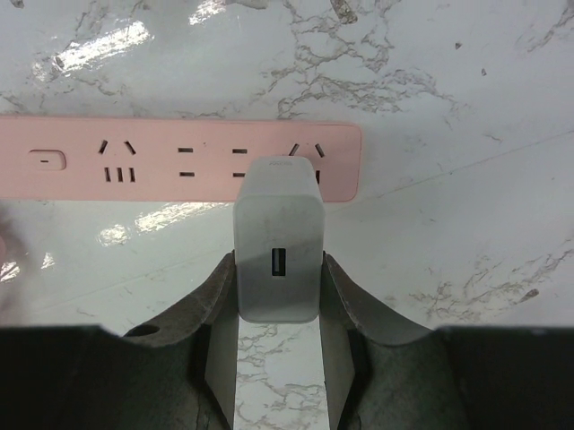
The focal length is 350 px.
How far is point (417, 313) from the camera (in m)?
0.256
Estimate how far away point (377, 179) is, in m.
0.220
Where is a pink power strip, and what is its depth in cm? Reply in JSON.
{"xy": [55, 159], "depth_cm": 17.8}
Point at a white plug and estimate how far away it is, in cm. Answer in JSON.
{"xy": [278, 210], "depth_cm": 11.8}
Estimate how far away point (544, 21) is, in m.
0.195
